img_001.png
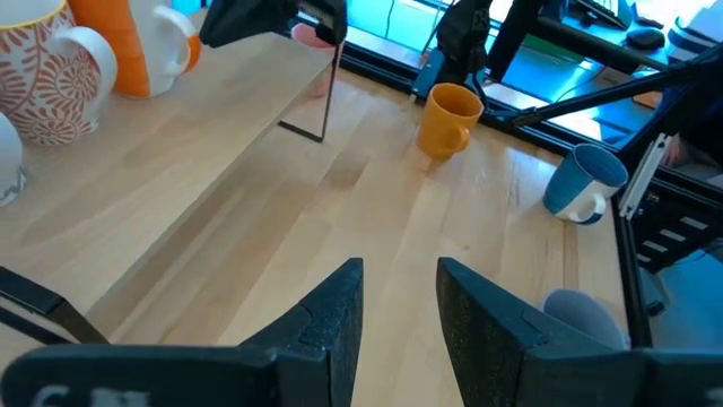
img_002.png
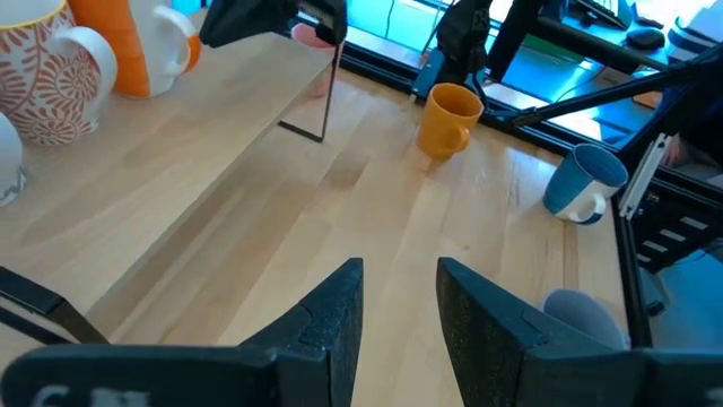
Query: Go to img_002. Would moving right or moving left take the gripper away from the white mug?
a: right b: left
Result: a: right
